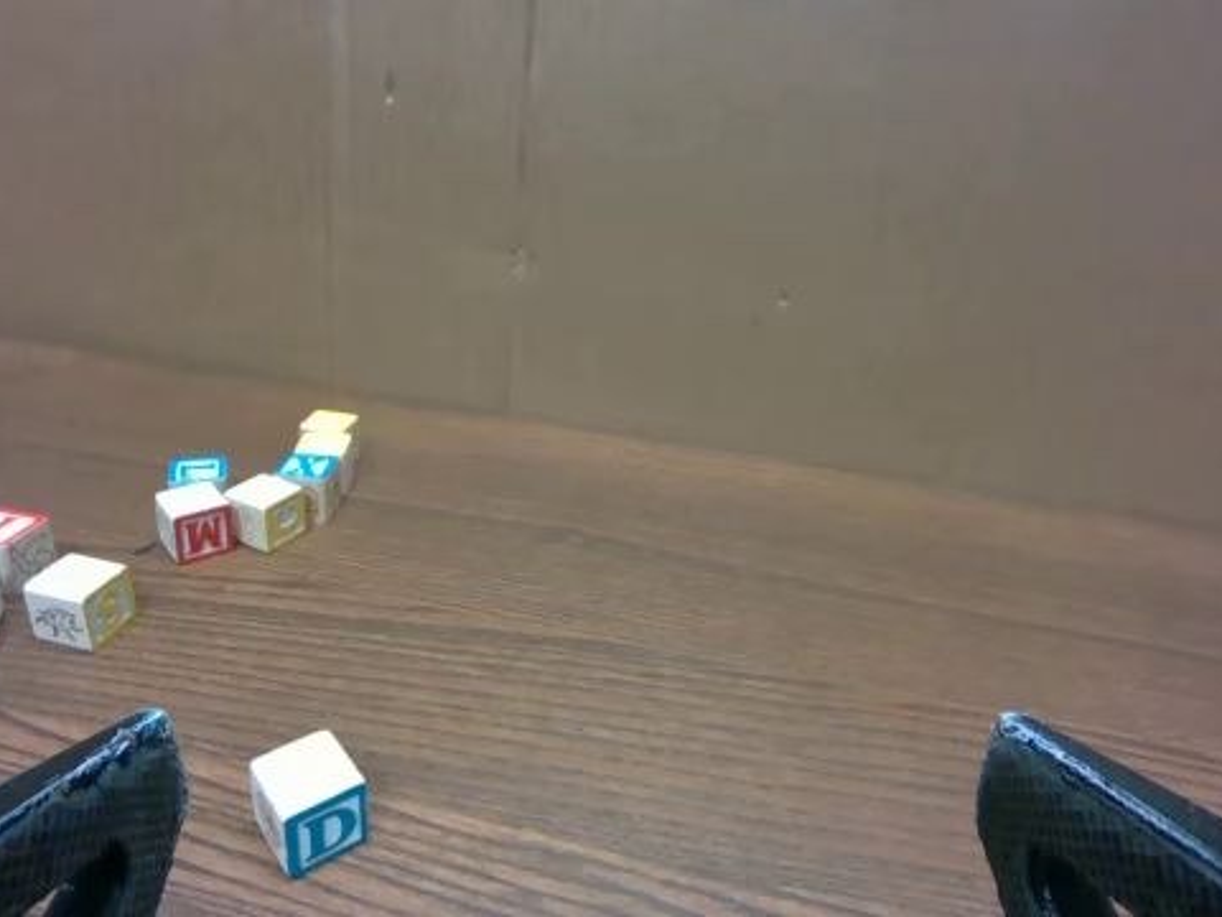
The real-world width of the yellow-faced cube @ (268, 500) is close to 3.8 centimeters.
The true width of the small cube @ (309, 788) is 3.8 centimeters.
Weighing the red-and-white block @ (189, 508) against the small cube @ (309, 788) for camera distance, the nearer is the small cube.
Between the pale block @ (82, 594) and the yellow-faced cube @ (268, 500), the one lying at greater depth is the yellow-faced cube.
